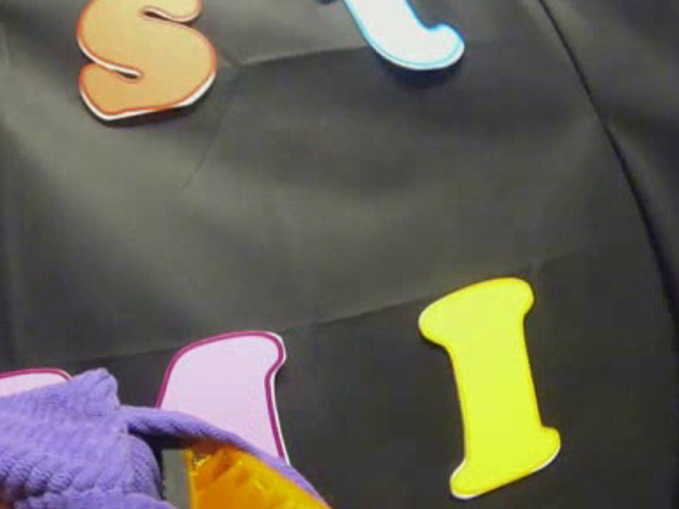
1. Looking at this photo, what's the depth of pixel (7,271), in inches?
21.2 inches.
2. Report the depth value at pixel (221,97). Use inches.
26.7 inches.
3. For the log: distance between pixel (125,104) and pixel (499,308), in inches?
21.4 inches.
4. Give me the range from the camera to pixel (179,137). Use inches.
25.3 inches.
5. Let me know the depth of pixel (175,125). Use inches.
25.5 inches.
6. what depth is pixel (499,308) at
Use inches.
25.6 inches.
